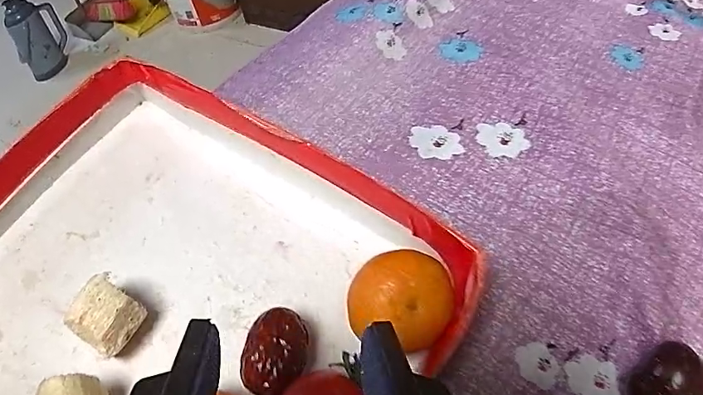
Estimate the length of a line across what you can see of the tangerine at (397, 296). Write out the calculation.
Real size ≈ 3.4 cm
Endpoints: (352, 281), (452, 315)
Apparent size = √((452 − 352)² + (315 − 281)²) = 106 px
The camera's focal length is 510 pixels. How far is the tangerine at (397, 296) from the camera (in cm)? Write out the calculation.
Distance = focal length × real size / apparent size = 510 × 3.4 / 106 = 16.4 cm
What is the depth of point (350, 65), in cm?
27.0
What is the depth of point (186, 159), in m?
0.239
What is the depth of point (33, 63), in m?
1.847
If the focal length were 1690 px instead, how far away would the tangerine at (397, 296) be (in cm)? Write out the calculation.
Distance = focal length × real size / apparent size = 1690 × 3.4 / 106 = 54.2 cm
